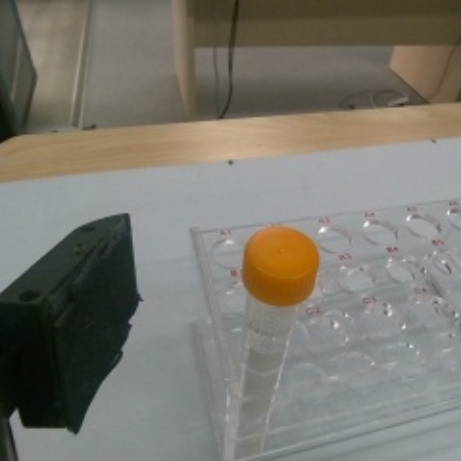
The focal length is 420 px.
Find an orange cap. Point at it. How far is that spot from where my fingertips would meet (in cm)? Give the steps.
Where the fingertips would meet: pixel (294, 237), depth ≈ 11.2 cm
Orange cap: pixel (281, 254), depth ≈ 11.2 cm
Forward = object depth - fingertip depth = 11.2 - 11.2 = 0.0 cm
Right of the fingertips ≈ -0.3 cm
Down from the fingertips ≈ 0.4 cm
Straight-line distance = √(forward² + right² + down²) = √(0.0² + (-0.3)² + 0.4²) = 0.5 cm
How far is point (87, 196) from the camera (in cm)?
30.5
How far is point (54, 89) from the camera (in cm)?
185.2
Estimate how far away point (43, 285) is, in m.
0.065
